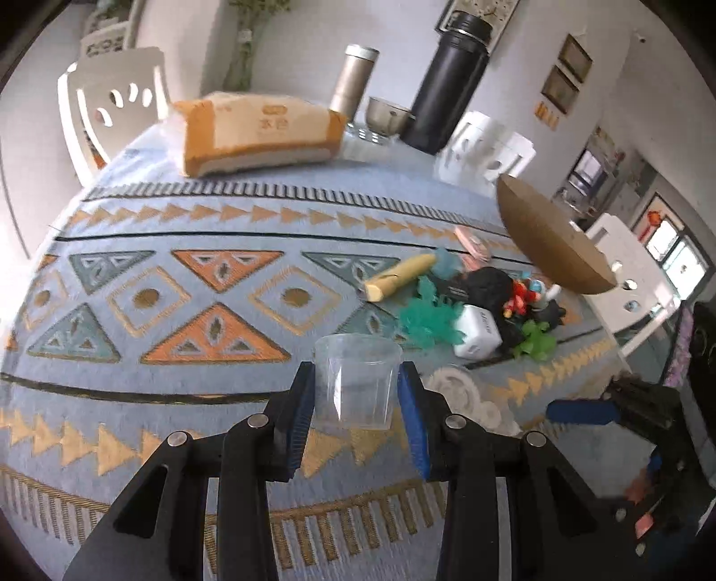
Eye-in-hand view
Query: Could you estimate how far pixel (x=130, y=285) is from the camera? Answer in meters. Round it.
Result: 0.13 m.
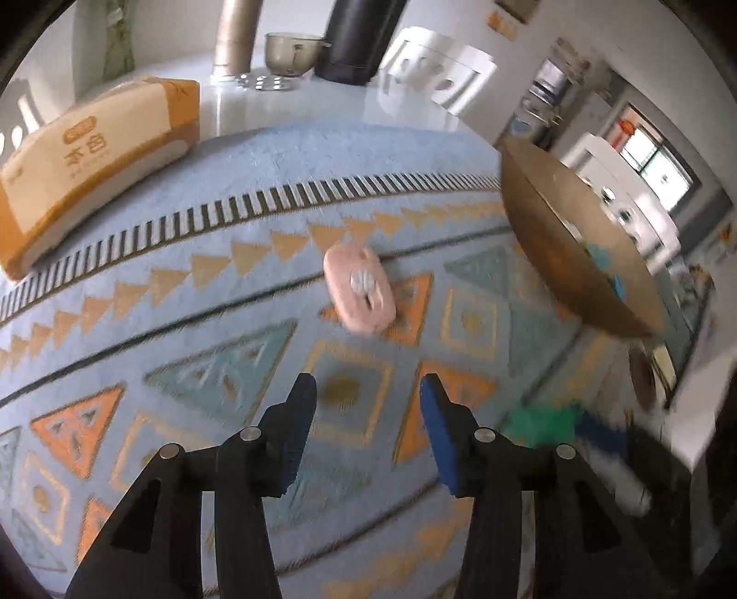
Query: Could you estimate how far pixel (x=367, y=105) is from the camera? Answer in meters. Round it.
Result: 0.34 m.
